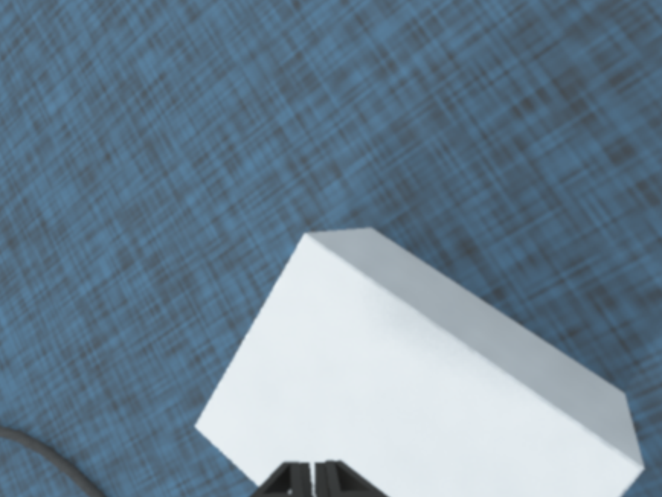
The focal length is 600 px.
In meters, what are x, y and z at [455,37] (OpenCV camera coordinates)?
(0.050, -0.085, 0.239)

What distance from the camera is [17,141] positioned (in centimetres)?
33.4

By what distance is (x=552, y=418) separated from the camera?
168mm

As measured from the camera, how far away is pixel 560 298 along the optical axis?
0.23 metres

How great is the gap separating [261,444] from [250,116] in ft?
0.48

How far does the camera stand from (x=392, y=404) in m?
0.18

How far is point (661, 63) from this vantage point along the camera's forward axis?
0.21m

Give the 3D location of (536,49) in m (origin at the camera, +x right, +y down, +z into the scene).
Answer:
(0.078, -0.076, 0.229)

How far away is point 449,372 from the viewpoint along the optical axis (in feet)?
0.58

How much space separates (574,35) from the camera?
22.4cm

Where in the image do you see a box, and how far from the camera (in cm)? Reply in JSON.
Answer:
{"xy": [426, 404], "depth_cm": 18.0}

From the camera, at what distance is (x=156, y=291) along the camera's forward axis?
0.30 metres

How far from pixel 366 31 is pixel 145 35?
0.12m
